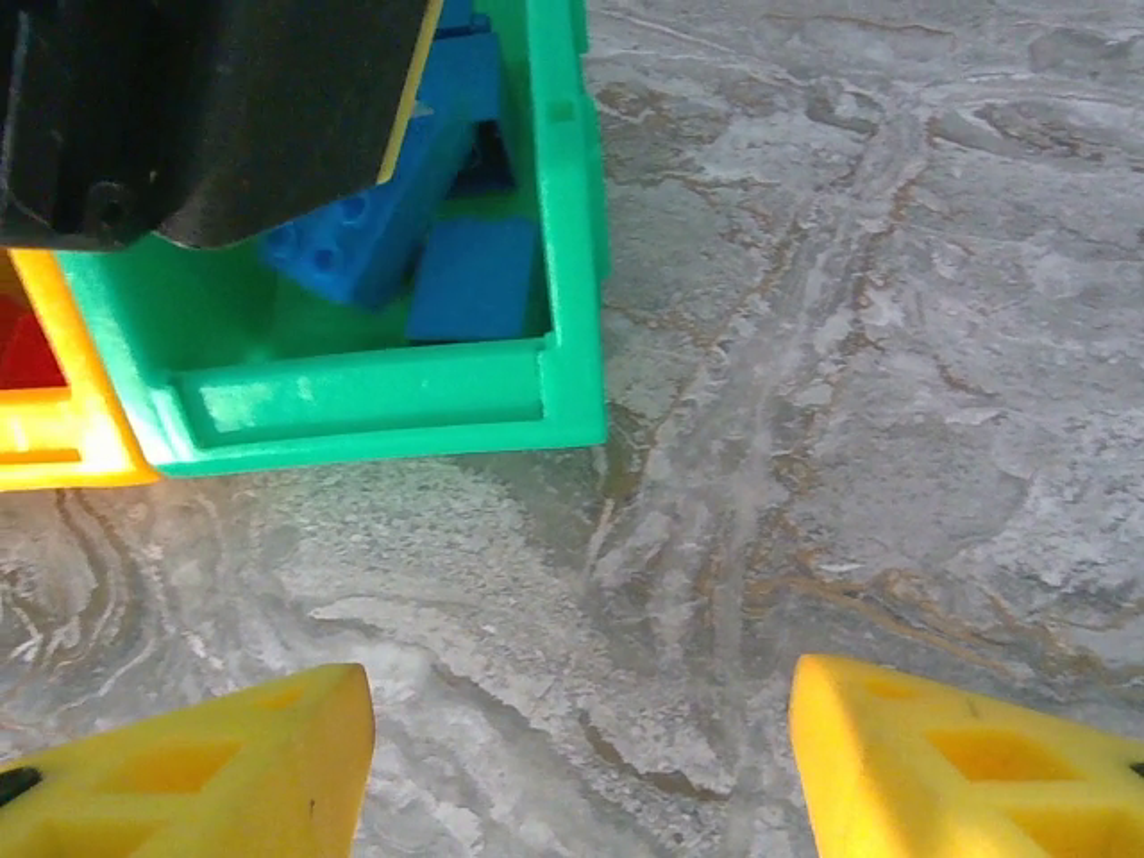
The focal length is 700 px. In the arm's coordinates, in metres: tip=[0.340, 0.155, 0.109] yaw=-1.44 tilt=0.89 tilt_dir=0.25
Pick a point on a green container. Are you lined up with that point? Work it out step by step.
Green container: pixel (358, 403)
Going straight down, the gripper lands at: (632, 722)
Gap right in the image ≈ -0.062 m
Gap up in the image ≈ 0.074 m
Image right, in the arm's axes = (cos(yaw), sin(yaw)) = (cos(-1.44), sin(-1.44)) = (0.130, -0.991)
Image up, in the arm's axes = (-sin(yaw), cos(yaw)) = (0.991, 0.130)
Move = gap right · image right + gap up · image up = -0.062 · (0.130, -0.991) + 0.074 · (0.991, 0.130) = (0.065, 0.071) m
New position = tip + move = (0.340, 0.155) + (0.065, 0.071) = (0.405, 0.226) m
Length of the move = √(0.065² + 0.071²) = 0.096 m
Lined up (within 0.02 m)? 0.096 ≥ 0.02, so no
